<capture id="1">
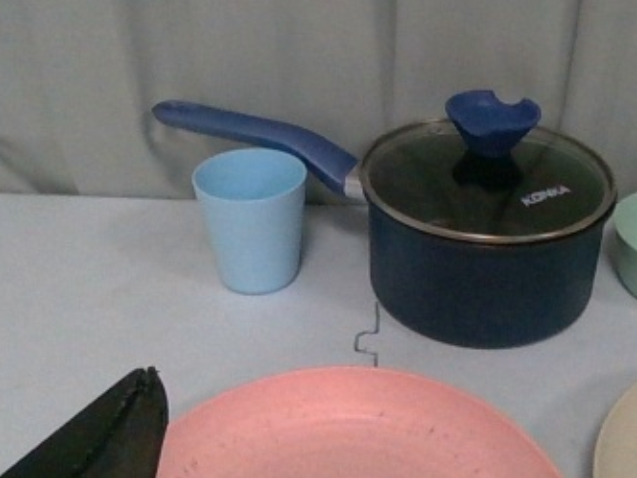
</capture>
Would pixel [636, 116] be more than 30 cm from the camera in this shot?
Yep
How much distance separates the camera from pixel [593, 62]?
Approximately 53.2 cm
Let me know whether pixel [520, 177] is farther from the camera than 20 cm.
Yep
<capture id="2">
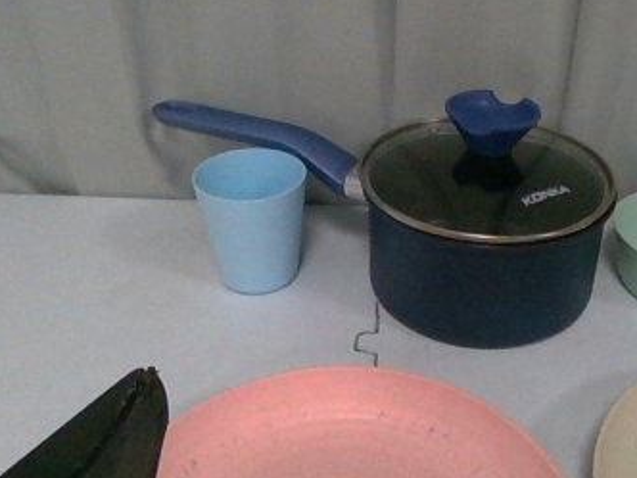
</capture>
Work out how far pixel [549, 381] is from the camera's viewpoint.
Approximately 47.1 cm
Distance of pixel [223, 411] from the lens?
Approximately 42.7 cm
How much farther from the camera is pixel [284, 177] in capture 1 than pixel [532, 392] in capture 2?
8.9 cm
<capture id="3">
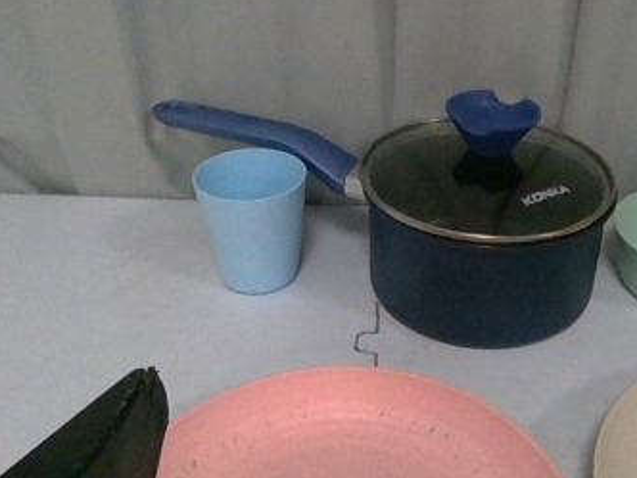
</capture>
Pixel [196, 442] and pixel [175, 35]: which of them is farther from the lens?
Pixel [175, 35]
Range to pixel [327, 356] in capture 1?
Approximately 50.1 cm
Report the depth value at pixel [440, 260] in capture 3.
Approximately 46.2 cm
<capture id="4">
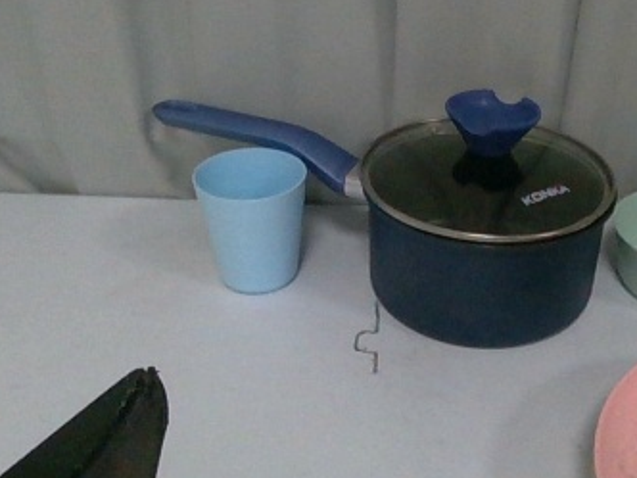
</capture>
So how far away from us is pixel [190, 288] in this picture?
Approximately 56.6 cm
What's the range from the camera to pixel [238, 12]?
Approximately 54.6 cm
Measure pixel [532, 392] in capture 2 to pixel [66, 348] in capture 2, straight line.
Approximately 30.1 cm
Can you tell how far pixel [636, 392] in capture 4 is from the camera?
Approximately 42.0 cm
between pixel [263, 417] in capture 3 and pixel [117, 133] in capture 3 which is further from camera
Pixel [117, 133] in capture 3
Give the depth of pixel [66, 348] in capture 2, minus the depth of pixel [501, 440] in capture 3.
11.9 cm
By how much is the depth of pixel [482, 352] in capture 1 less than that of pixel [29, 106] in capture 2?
13.0 cm
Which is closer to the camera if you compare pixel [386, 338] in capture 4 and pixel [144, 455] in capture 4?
Pixel [144, 455] in capture 4
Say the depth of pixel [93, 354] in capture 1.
Approximately 51.3 cm
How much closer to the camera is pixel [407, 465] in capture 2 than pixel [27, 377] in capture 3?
8.3 cm
